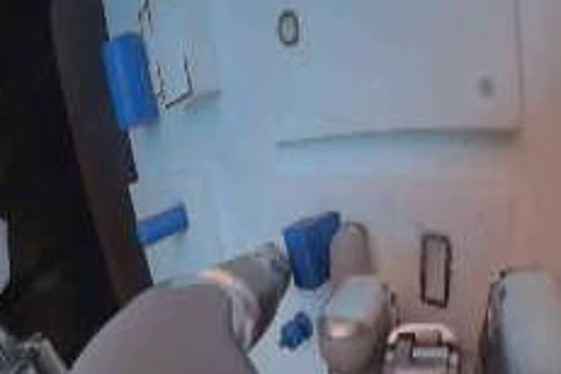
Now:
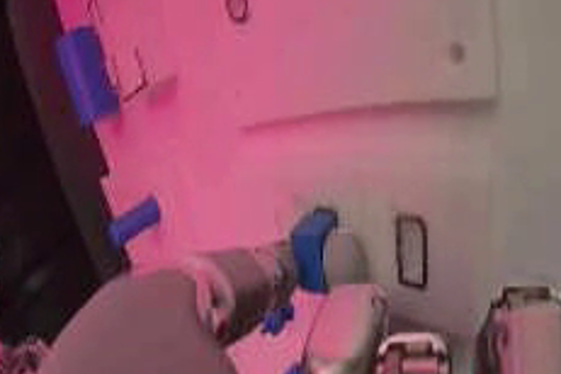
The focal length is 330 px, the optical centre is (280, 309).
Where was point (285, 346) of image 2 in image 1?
[300, 361]
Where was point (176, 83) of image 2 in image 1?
[218, 97]
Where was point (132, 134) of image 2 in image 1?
[167, 143]
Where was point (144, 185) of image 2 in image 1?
[174, 192]
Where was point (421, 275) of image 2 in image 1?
[443, 292]
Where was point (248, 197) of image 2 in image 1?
[280, 211]
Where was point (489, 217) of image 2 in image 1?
[508, 239]
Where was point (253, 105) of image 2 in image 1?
[295, 122]
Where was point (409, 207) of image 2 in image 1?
[435, 227]
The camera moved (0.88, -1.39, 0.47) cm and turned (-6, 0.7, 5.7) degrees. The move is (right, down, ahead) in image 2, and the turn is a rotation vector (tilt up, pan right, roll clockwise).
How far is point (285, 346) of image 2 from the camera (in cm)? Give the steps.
In image 1: (300, 361)
Lens distortion: too large to triangulate
Depth by eye: about 21.8 cm
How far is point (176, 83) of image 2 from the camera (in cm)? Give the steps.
In image 1: (218, 97)
Lens distortion: too large to triangulate
Depth by eye: about 16.0 cm
